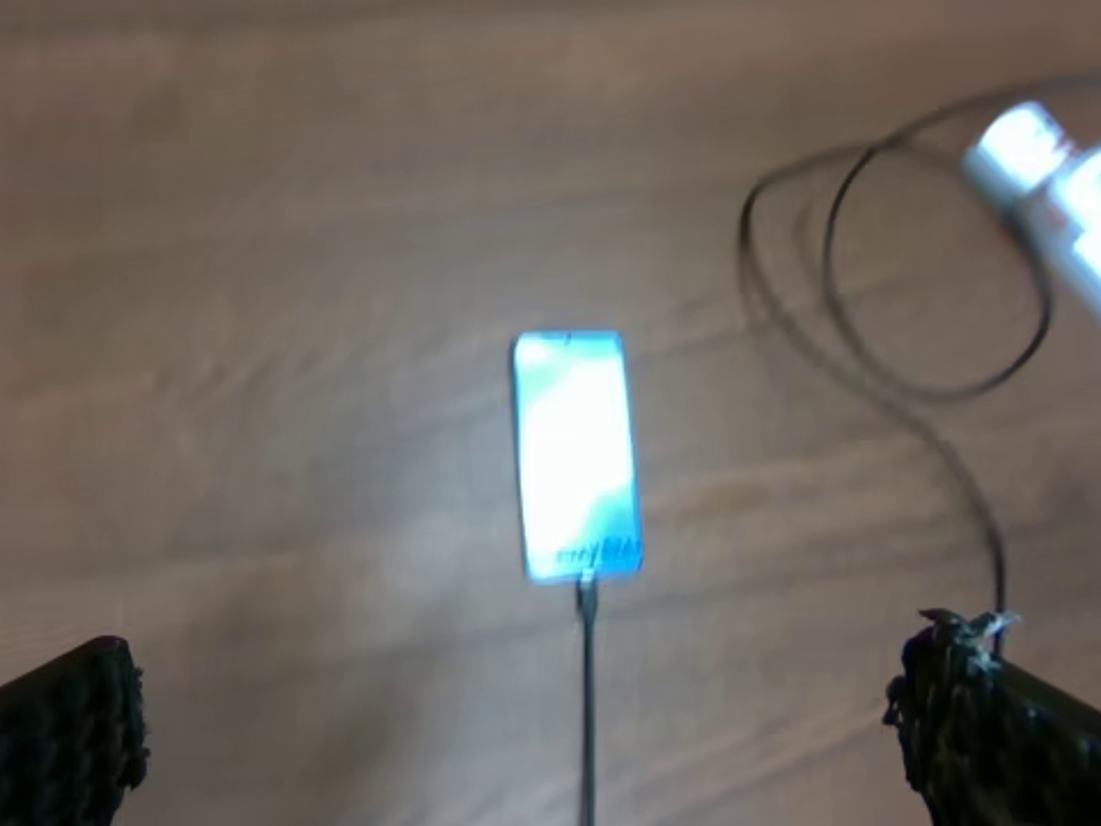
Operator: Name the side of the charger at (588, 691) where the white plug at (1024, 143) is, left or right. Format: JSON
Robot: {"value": "right"}
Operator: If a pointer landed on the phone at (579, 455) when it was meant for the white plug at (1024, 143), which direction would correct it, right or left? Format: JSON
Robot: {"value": "right"}
